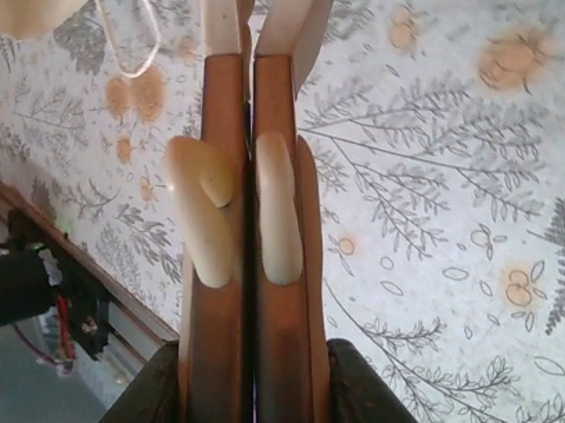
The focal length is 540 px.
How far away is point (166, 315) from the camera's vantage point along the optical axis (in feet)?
1.258

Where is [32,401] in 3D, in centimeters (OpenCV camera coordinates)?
(-30.0, 22.9, 63.4)

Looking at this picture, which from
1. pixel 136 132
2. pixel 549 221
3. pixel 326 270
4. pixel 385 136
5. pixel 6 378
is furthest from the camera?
pixel 6 378

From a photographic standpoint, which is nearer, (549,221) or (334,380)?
(334,380)

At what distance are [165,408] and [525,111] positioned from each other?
16.7 centimetres

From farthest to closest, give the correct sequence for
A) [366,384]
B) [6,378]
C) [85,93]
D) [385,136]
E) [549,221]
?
1. [6,378]
2. [85,93]
3. [385,136]
4. [549,221]
5. [366,384]

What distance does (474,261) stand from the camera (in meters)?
0.214

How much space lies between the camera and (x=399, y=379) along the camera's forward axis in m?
0.251

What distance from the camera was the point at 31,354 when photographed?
59.9cm

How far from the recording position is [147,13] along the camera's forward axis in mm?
333

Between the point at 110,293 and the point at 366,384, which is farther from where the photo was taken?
the point at 110,293

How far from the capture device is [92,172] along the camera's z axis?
42.7 centimetres

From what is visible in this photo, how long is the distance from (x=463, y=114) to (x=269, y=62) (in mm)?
133

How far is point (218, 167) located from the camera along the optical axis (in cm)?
8.1

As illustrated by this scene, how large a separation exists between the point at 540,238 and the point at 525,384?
0.057 m

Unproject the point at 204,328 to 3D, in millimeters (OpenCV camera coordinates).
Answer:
(-11, 16, 76)

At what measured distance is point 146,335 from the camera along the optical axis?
40.6 cm

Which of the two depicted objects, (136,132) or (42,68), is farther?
(42,68)

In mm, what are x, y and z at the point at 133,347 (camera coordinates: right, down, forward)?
(-118, 108, 423)

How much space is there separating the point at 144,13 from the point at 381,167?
0.197 m

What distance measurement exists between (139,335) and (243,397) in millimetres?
361

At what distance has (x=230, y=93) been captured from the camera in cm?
9.0
